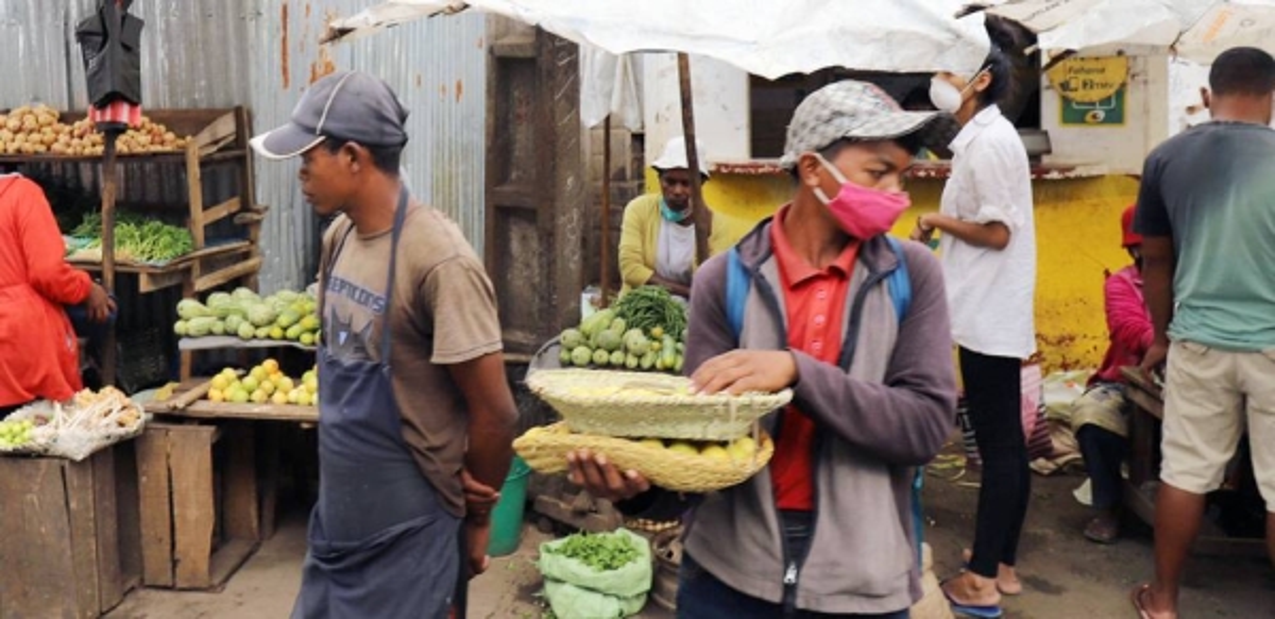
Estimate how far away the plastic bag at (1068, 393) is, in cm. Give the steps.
Opposite edges: (1068, 370), (1068, 422)
True span ≈ 30.4 cm
Span in the image = 422 - 370 = 52 px
Focal length ≈ 1250 px
Depth = focal length · true span / span in the image = 1250 · 30.4 / 52 = 730.8 cm
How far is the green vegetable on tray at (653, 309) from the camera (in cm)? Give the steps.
Opposite edges: (610, 306), (686, 326)
True span ≈ 36.0 cm
Span in the image = √((686 - 610)² + (326 - 306)²) = 79 px
Depth = focal length · true span / span in the image = 1250 · 36.0 / 79 = 569.6 cm
